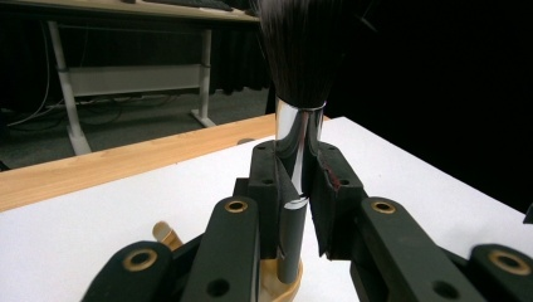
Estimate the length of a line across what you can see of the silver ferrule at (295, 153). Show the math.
Physical span ≈ 1.4 cm
Edge pixels: (276, 152), (316, 156)
Apparent span = √((316 - 276)² + (156 - 152)²) = 40 px
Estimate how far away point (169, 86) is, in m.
1.656
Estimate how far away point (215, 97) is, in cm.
231.3
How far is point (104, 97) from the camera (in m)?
1.867
